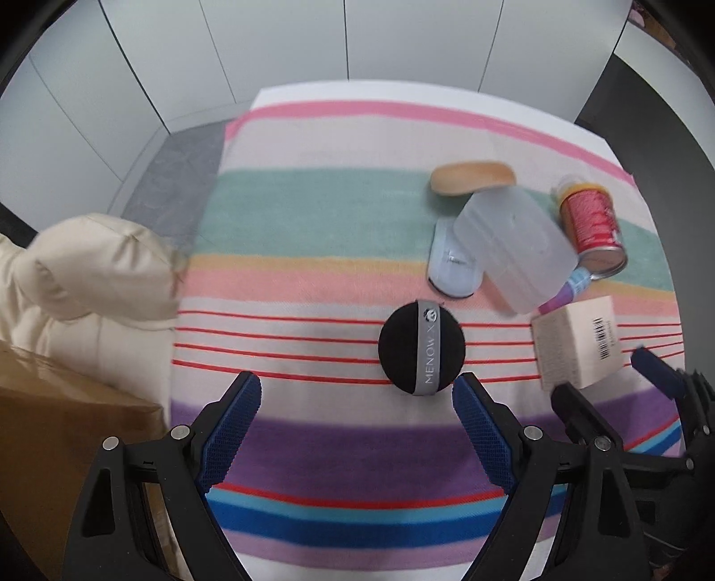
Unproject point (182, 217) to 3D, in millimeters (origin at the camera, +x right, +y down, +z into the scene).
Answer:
(-568, -276, 742)

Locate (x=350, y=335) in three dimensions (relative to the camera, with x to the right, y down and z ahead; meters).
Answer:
(-0.003, 0.020, 0.165)

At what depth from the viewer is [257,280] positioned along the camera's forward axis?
0.576 ft

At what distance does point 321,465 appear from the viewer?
14.1 cm

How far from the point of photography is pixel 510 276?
0.464ft

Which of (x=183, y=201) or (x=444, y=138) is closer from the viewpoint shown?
(x=444, y=138)

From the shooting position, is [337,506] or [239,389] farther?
[337,506]

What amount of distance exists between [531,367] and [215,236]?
24.7 cm

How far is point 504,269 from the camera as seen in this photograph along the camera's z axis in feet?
0.468

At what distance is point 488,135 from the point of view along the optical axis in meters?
0.222

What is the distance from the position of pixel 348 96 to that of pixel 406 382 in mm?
292

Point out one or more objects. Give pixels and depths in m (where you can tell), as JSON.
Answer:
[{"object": "grey band", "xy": [422, 353]}, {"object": "cream padded chair", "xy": [90, 269]}, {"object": "desk", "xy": [286, 147], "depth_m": 0.216}, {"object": "brown cardboard box", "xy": [67, 447]}]

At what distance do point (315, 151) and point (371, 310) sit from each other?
0.150 meters

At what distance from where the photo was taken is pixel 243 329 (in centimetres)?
16.6

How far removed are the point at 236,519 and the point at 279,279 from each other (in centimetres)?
17.0

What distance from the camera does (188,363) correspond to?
0.518ft

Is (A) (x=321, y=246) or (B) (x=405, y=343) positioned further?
(A) (x=321, y=246)

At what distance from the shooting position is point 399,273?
0.176m
